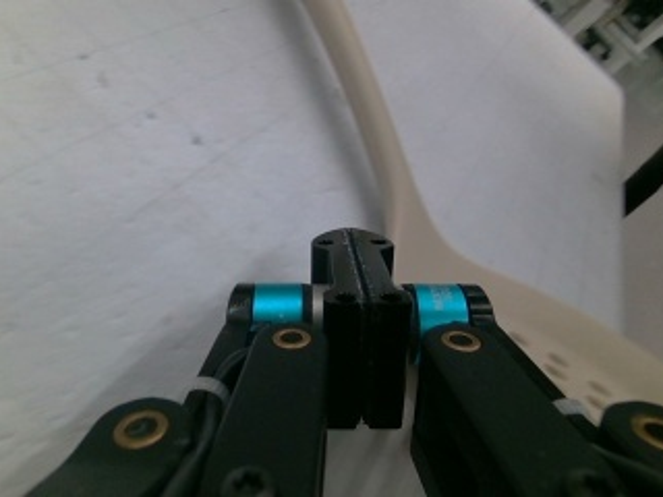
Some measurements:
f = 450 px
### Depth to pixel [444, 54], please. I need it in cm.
approx. 26.6 centimeters

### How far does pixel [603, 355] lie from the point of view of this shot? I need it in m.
approx. 0.177 meters

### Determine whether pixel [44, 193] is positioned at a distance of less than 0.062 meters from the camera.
no

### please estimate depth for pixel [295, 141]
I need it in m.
approx. 0.155 meters

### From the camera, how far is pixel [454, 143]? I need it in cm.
approx. 21.7 centimeters

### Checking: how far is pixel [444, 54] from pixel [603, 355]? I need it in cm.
approx. 18.2 centimeters

